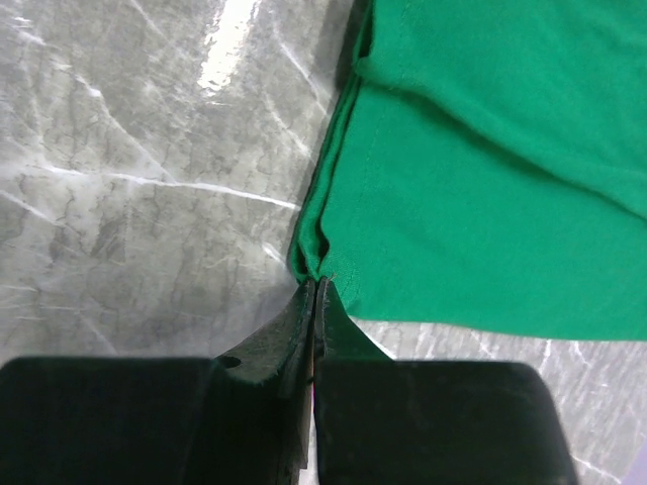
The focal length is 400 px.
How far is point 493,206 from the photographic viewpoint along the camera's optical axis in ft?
0.648

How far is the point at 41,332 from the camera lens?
0.117m

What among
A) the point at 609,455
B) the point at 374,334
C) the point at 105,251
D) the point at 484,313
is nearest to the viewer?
the point at 105,251

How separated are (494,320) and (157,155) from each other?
20.1 cm

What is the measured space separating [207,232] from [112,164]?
0.115 ft

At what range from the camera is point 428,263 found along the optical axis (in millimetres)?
187

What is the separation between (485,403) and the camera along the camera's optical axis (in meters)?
0.031

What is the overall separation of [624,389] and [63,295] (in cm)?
49.4

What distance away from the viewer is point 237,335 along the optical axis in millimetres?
151

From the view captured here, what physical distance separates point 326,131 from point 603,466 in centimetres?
52.3

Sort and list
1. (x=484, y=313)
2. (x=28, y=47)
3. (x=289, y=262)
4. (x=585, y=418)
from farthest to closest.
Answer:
(x=585, y=418) > (x=484, y=313) > (x=289, y=262) > (x=28, y=47)

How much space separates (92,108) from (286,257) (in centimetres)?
7.8

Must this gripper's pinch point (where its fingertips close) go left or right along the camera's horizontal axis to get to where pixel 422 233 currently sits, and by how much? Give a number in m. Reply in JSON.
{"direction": "right", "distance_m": 0.046}

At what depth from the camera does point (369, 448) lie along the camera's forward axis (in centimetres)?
3.0

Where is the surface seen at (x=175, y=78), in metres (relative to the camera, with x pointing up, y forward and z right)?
(0.047, 0.115, -0.045)

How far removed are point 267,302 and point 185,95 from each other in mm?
78

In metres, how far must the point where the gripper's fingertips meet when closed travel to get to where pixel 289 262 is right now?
0.015

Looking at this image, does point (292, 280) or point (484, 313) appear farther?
point (484, 313)

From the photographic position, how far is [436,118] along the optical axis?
0.162 m

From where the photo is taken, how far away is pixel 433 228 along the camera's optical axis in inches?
7.15

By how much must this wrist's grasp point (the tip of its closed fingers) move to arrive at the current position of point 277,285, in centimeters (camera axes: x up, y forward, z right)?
(0.1, 0.4, -1.5)

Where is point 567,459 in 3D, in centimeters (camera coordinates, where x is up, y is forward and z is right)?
(-1.7, 3.0, 1.8)

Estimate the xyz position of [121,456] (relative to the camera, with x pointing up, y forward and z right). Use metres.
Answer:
(-0.016, 0.029, -0.016)

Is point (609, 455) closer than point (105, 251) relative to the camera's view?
No

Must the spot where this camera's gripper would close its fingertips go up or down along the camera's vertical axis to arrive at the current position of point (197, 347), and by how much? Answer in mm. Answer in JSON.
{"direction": "down", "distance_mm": 20}

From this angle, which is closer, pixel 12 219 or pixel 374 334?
pixel 12 219

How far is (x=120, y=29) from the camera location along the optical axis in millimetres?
105
